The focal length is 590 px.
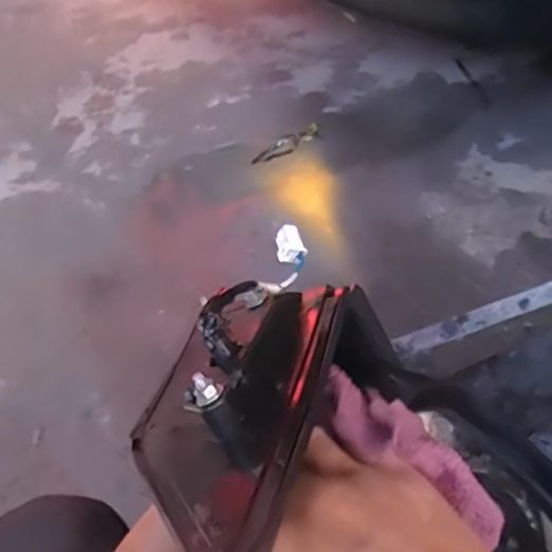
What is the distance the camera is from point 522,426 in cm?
53.9

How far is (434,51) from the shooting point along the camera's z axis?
1.740 m

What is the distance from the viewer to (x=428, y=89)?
1654 mm

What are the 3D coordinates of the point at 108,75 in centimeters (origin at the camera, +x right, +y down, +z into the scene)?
(-52.3, -62.5, 184.3)

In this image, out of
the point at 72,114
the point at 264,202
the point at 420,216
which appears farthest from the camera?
the point at 72,114

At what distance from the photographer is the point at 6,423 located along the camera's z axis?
105.5 cm

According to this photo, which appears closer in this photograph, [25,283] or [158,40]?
[25,283]

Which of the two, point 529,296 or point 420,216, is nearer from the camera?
point 529,296

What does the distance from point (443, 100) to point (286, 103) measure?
1.413ft

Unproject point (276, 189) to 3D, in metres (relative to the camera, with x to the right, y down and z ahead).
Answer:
(0.001, -0.210, 1.436)

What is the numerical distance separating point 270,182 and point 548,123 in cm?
69.1

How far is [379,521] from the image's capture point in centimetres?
22.3

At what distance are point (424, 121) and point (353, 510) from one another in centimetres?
146.3

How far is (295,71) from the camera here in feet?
5.827

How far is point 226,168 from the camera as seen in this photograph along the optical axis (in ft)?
4.950

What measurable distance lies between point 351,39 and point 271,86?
0.317 m

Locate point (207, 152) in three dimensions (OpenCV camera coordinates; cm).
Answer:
(-18.0, -32.6, 156.3)

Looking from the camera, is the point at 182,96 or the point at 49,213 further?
the point at 182,96

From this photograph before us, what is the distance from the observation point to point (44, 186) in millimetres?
1513

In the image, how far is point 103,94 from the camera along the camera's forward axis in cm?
176.8

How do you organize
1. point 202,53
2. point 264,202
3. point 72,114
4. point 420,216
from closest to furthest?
1. point 420,216
2. point 264,202
3. point 72,114
4. point 202,53

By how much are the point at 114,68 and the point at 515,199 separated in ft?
4.211

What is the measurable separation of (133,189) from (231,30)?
75.9 centimetres
